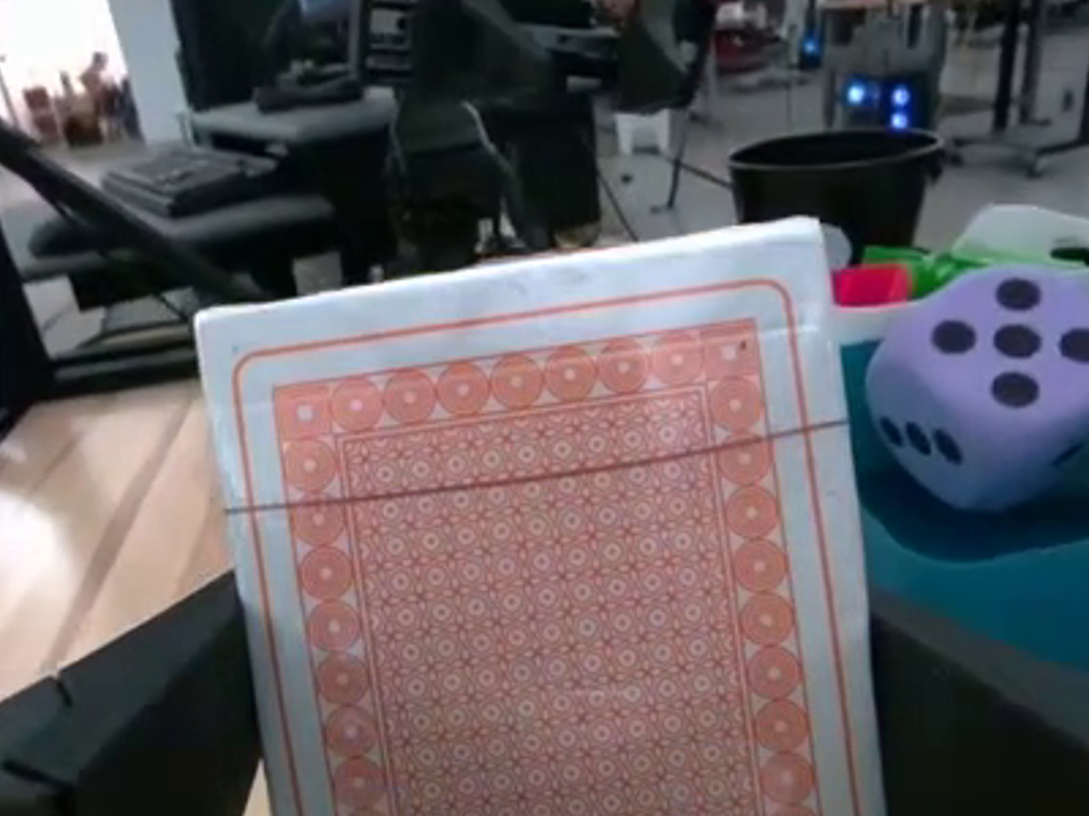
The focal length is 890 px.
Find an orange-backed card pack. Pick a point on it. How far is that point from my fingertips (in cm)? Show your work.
Where the fingertips would meet: at (560, 610), depth ~ 10.9 cm
Orange-backed card pack: at (534, 455), depth ~ 9.2 cm
Ahead = object depth - fingertip depth = 9.2 - 10.9 = -1.7 cm
Right of the fingertips ~ -0.4 cm
Down from the fingertips ~ -1.9 cm
Total distance = sqrt(ahead**2 + right**2 + down**2) = sqrt((-1.7)**2 + (-0.4)**2 + (-1.9)**2) = 2.6 cm
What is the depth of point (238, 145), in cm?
115.9
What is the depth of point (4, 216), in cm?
69.9
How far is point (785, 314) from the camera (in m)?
0.092
